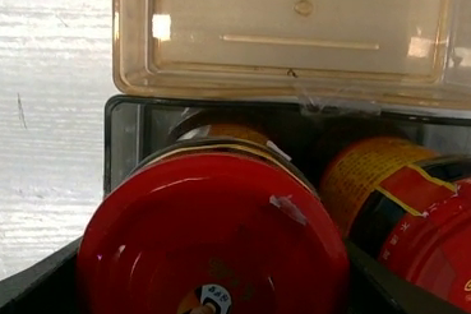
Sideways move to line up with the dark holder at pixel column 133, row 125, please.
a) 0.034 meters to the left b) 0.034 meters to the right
a
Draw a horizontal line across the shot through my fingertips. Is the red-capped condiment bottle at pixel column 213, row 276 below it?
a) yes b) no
a
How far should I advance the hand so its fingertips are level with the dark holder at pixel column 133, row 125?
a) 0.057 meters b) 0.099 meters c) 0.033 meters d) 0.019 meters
a
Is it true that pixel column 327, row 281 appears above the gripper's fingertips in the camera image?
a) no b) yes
a
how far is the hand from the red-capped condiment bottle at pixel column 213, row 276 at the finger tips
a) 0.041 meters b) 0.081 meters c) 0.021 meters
a
